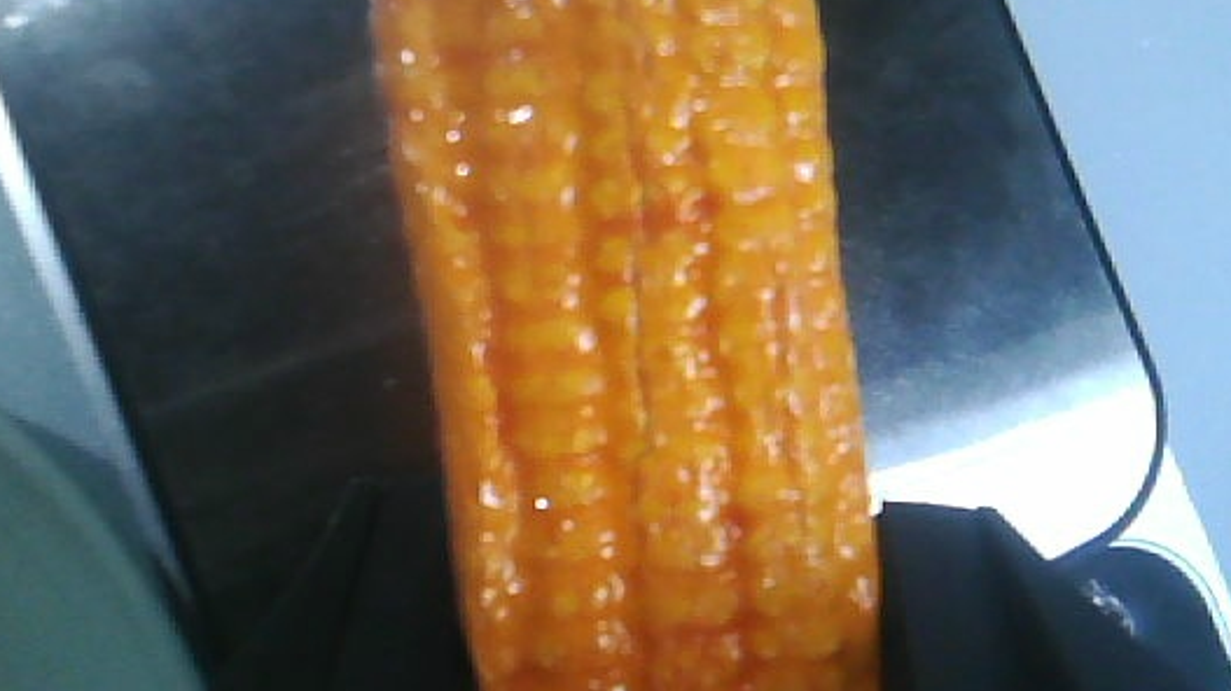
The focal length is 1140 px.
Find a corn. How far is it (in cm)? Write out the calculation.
Location: (596, 17)
Endpoints: (428, 320), (839, 277)
Size in the image = sqrt((839 - 428)**2 + (320 - 277)**2) = 413 px
Physical size ~ 3.5 cm
Depth = focal length * physical size / size in the image = 1140 * 3.5 / 413 = 9.7 cm
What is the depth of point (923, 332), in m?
0.168
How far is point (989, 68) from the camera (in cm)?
17.5
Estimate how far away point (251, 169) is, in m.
0.146
